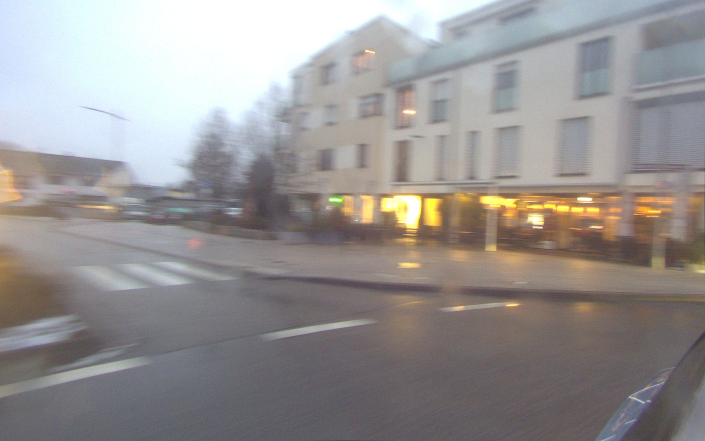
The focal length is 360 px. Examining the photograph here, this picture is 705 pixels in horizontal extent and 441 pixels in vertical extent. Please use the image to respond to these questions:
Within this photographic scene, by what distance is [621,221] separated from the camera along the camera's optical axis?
14752 millimetres

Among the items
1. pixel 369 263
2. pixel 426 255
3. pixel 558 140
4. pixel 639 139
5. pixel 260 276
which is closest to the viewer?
pixel 260 276

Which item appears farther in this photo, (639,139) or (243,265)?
(639,139)

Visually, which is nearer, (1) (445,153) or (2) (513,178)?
(2) (513,178)

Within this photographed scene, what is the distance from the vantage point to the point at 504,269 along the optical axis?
934 centimetres

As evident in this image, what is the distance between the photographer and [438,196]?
22.9 metres

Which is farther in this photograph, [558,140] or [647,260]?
[558,140]

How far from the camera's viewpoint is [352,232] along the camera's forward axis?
17531 mm

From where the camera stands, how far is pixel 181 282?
7746 mm

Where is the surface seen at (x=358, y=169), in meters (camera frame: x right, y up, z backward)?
(0.74, 2.99, -24.55)

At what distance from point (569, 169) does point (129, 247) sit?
747 inches

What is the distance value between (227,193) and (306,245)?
13.1 m

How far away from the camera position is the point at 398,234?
55.3ft

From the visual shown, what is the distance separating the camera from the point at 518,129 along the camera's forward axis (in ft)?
57.7

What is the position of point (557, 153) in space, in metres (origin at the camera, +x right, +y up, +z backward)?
(9.38, 2.68, -16.29)

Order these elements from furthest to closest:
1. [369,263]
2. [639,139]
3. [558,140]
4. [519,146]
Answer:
[519,146], [558,140], [639,139], [369,263]

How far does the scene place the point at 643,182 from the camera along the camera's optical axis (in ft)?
45.7

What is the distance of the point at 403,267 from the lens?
976cm

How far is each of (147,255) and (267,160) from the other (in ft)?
33.1

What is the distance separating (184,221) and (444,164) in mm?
18635

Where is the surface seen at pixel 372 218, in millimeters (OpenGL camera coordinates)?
(1283, -133, -18631)

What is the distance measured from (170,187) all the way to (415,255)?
194 ft

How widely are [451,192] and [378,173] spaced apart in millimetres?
4713
